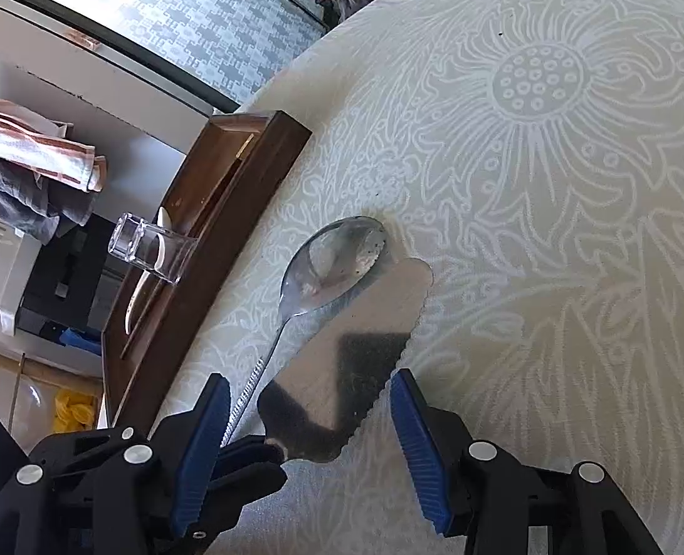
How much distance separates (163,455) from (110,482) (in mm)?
16

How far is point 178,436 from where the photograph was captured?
0.082m

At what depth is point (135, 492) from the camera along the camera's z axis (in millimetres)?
61

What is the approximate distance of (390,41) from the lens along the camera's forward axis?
22.2 cm

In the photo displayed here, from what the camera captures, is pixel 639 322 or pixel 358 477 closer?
pixel 639 322

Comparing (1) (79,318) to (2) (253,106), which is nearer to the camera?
(2) (253,106)

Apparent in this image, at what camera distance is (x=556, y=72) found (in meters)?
0.123

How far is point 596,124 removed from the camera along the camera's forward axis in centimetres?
10.5

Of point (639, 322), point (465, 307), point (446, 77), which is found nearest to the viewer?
point (639, 322)

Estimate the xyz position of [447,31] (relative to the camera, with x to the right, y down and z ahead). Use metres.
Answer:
(0.064, -0.140, 0.182)

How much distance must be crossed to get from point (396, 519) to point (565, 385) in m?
0.067

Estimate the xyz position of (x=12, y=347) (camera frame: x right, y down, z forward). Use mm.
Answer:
(-1061, 230, 895)

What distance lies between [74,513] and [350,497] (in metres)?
0.093

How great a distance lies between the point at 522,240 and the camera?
0.115m

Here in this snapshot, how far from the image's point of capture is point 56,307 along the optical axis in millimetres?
763

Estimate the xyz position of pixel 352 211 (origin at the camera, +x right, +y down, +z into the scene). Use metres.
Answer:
(0.005, -0.032, 0.183)

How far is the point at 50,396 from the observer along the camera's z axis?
3.250 ft

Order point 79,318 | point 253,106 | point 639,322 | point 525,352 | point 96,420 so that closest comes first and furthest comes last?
point 639,322 → point 525,352 → point 253,106 → point 79,318 → point 96,420

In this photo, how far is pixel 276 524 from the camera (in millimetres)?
138

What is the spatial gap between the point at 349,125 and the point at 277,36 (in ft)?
4.191

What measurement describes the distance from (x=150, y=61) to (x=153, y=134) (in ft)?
0.880

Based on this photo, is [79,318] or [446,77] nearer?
[446,77]

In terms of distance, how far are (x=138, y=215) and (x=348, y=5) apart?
1.199m
